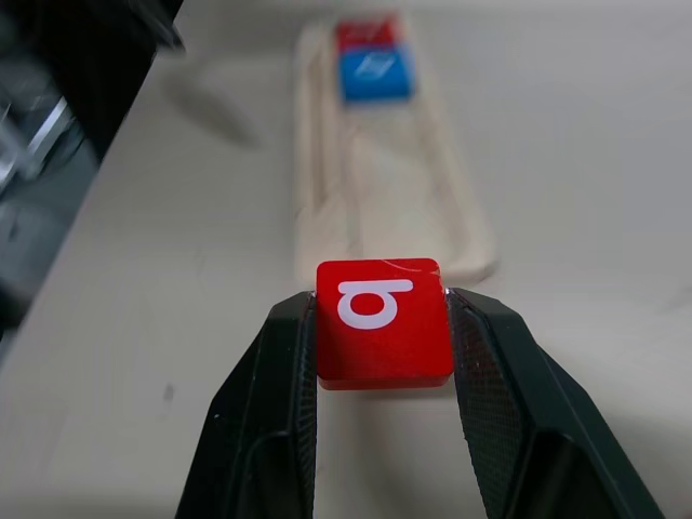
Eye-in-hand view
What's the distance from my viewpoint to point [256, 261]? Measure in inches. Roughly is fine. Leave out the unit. 5
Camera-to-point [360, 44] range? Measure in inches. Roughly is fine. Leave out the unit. 8
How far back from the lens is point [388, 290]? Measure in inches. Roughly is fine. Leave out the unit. 4
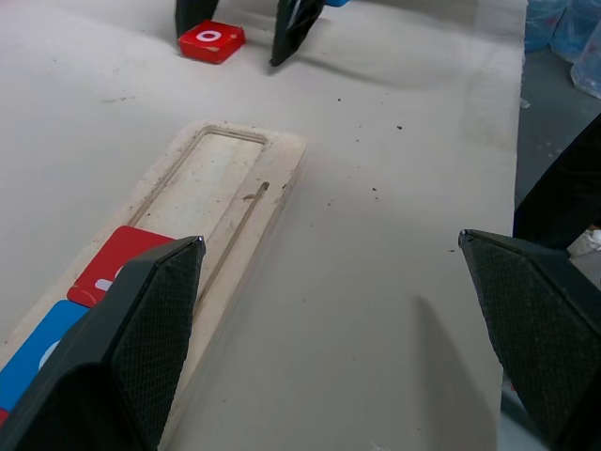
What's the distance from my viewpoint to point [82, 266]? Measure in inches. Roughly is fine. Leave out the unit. 5
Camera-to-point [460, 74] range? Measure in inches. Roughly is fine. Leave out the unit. 8
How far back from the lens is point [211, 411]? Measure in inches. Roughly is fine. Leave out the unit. 4
